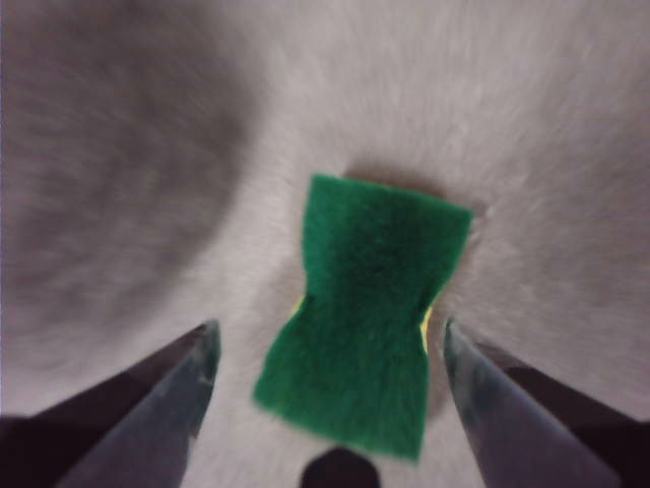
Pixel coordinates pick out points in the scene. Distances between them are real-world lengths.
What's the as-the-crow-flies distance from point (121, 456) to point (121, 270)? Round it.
7 inches
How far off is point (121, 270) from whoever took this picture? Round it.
9 inches
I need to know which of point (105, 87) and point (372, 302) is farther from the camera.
point (105, 87)
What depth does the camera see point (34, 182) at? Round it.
10 inches
